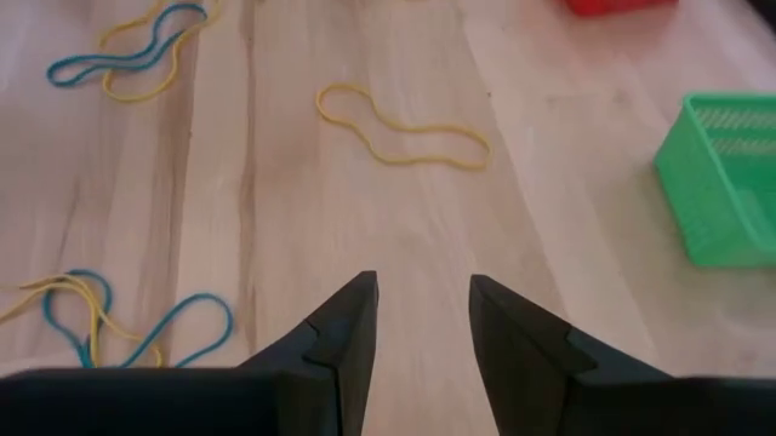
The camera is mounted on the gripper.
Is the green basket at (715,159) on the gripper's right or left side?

To grasp the green basket at (715,159), the jaws have to slide right.

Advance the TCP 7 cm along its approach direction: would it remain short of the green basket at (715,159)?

Yes

